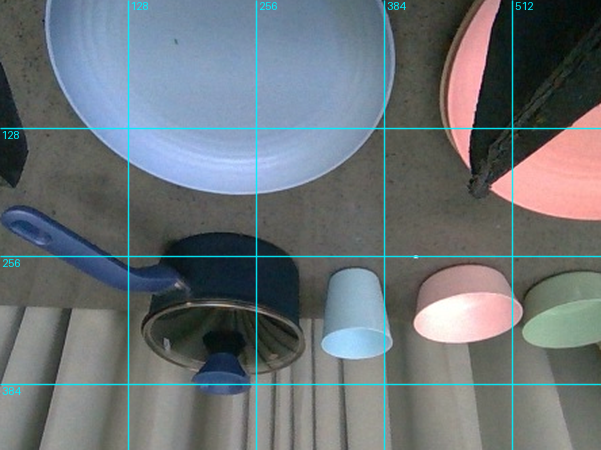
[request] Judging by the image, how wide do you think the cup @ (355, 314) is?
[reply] about 67 millimetres
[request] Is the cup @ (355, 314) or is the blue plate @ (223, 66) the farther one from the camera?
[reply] the cup
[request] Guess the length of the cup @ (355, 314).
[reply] about 109 millimetres
